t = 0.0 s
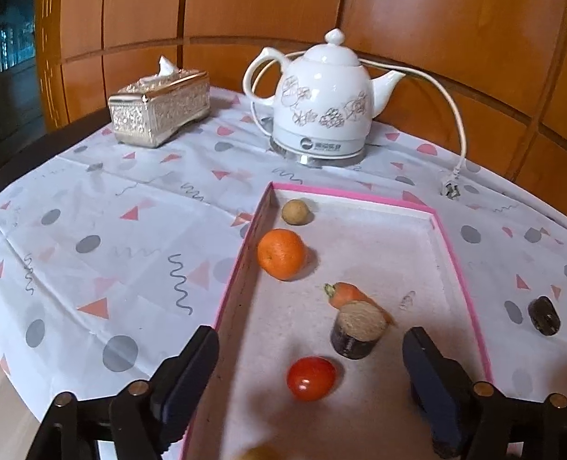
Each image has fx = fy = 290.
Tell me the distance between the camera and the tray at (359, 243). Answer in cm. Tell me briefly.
27.8 cm from the camera.
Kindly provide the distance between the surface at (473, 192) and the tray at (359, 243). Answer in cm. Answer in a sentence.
I get 28.6 cm.
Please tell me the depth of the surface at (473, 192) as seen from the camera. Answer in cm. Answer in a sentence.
The depth is 40.6 cm.
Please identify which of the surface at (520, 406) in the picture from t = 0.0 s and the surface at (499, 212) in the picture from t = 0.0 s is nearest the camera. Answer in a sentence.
The surface at (520, 406) in the picture from t = 0.0 s is closest.
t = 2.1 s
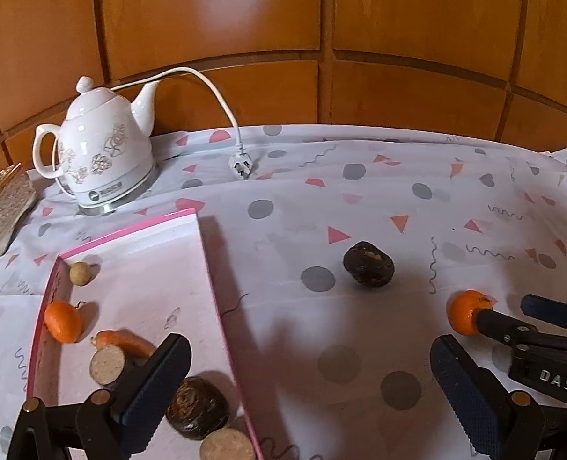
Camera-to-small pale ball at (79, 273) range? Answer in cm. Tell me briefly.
Close to 25.1 cm.
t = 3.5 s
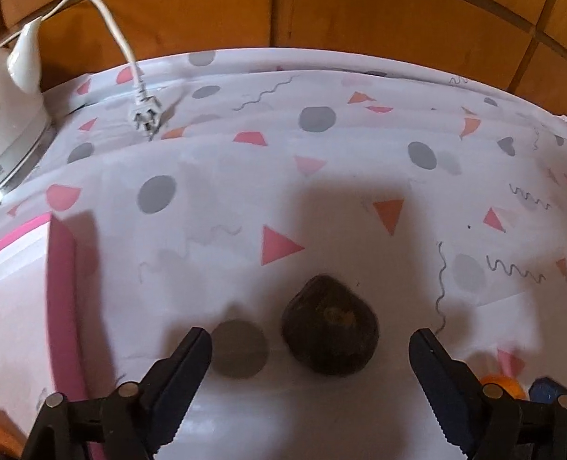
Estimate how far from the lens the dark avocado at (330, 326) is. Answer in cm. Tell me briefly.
11.7 cm, roughly.
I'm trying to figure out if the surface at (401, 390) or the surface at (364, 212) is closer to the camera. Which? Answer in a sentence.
The surface at (401, 390) is closest.
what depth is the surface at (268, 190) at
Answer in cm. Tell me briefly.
Depth: 19.3 cm.
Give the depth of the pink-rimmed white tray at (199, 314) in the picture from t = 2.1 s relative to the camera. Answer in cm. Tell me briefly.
Depth: 22.6 cm.
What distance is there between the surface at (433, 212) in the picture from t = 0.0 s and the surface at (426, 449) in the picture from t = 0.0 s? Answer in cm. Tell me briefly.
Roughly 24.0 cm.
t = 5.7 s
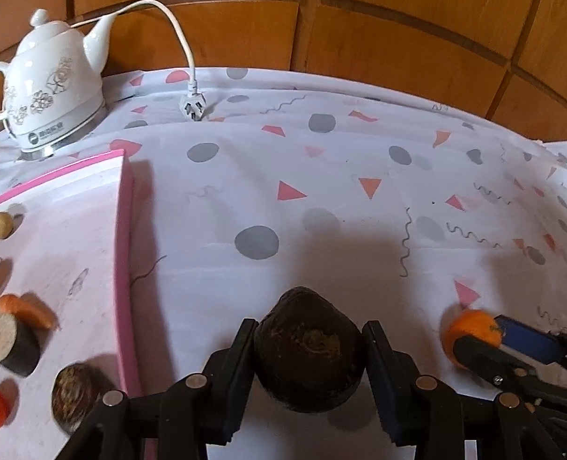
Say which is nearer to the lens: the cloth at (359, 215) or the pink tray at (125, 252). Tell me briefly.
Should be the pink tray.
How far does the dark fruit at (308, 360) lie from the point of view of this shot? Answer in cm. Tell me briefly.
Depth: 9.1 cm.
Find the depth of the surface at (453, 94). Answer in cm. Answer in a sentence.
It's about 41.0 cm away.
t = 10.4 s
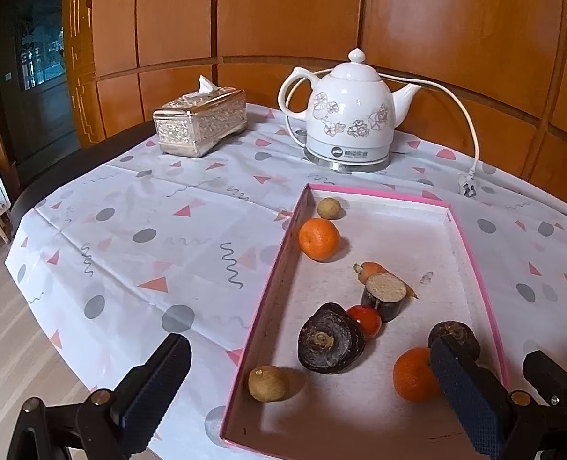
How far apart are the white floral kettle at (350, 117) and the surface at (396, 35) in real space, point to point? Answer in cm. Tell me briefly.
Roughly 23.1 cm in a straight line.
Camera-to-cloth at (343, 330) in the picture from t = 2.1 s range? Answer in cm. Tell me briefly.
21.0 cm.
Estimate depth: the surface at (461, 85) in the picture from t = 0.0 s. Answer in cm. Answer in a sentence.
I'd estimate 37.9 cm.
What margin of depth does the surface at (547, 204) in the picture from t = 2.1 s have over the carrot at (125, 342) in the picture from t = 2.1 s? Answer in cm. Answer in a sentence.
The surface at (547, 204) in the picture from t = 2.1 s is 15.5 cm farther back.
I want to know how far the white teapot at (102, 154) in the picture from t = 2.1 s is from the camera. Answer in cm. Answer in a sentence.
I'd estimate 32.3 cm.
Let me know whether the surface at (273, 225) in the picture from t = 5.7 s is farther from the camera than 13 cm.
Yep.
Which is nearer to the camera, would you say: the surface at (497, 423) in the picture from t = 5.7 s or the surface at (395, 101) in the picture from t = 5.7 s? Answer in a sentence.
The surface at (497, 423) in the picture from t = 5.7 s is closest.
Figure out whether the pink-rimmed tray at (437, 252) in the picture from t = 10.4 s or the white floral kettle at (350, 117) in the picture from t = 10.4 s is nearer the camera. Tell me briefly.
Should be the pink-rimmed tray.
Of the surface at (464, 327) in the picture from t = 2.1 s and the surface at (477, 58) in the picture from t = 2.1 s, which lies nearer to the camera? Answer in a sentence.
The surface at (464, 327) in the picture from t = 2.1 s is in front.
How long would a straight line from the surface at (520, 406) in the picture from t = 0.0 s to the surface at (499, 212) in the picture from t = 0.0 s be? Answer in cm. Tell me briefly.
Roughly 42.7 cm.
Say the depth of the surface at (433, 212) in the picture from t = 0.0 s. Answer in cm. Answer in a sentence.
That's 28.7 cm.
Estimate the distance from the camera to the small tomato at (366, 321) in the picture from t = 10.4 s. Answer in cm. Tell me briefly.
About 19.8 cm.
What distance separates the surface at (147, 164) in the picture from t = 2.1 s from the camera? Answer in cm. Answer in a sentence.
The depth is 40.2 cm.
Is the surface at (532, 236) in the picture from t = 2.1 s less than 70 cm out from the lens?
Yep.
